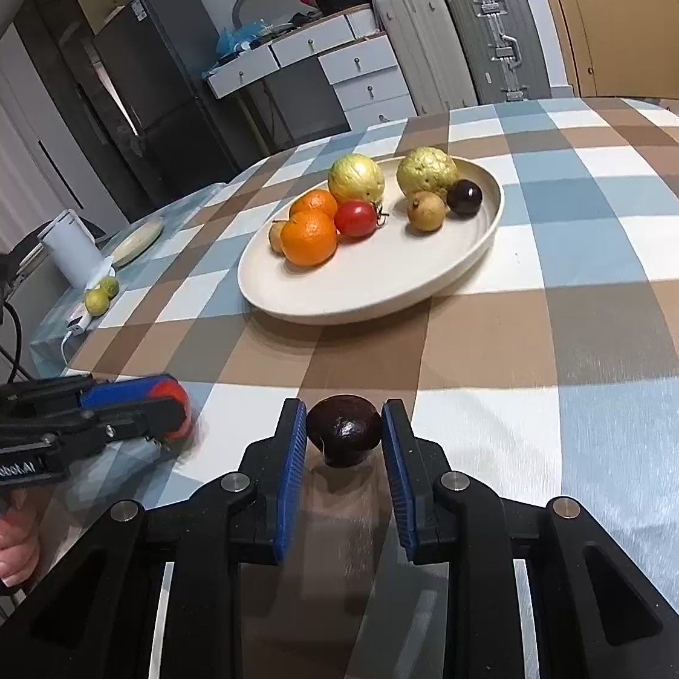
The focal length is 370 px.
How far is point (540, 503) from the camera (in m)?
0.112
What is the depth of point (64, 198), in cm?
264.8
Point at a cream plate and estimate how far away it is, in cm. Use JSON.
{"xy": [386, 272], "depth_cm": 23.8}
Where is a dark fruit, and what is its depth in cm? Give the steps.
Position in the image: (343, 422)
Opposite edges: (317, 448), (374, 408)
Apparent size = √((374 − 317)² + (448 − 408)²) = 70 px
True size ≈ 2.4 cm
Distance = focal length × true size ÷ apparent size = 370 × 2.4 ÷ 70 = 12.7 cm
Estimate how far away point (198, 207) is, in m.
0.915
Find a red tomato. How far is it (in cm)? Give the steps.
Position in the image: (356, 218)
Opposite edges: (334, 219), (376, 219)
Apparent size = 376 − 334 = 42 px
True size ≈ 3.2 cm
Distance = focal length × true size ÷ apparent size = 370 × 3.2 ÷ 42 = 28.2 cm
